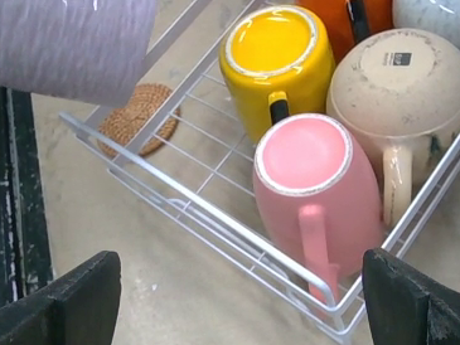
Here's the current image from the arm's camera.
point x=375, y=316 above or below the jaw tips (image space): Below.
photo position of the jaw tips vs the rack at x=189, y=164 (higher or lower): Lower.
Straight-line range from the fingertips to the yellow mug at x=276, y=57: 24.0 centimetres.
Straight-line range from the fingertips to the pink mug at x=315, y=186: 13.7 centimetres.
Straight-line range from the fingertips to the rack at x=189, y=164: 35.7 centimetres.
